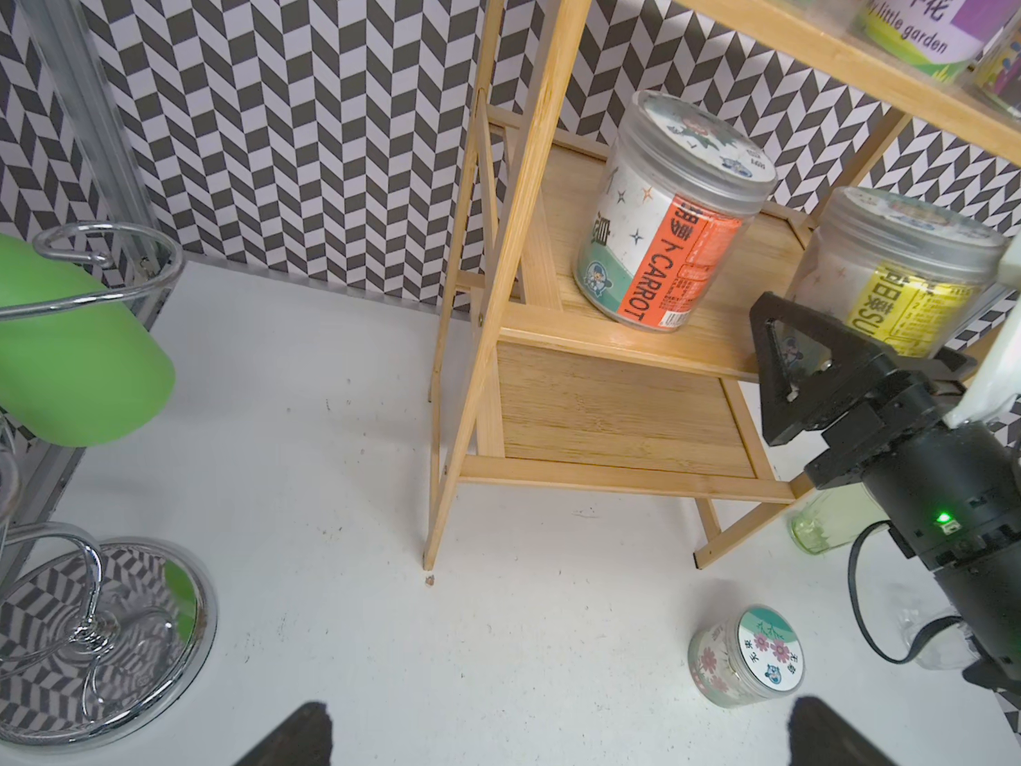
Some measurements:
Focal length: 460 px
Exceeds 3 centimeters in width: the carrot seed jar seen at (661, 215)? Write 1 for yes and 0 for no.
1
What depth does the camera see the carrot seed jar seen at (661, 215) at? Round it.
23 centimeters
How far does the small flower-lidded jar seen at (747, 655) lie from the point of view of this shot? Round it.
44 centimeters
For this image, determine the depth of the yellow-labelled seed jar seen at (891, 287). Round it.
24 centimeters
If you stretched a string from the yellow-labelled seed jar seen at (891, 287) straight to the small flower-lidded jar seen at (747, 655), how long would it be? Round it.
33 centimeters
